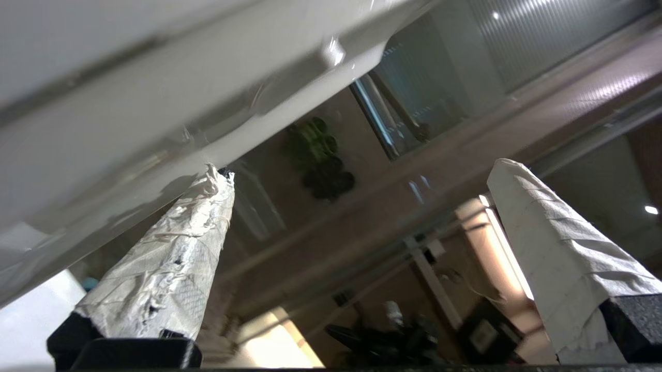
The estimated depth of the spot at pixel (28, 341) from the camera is 35.1 cm.
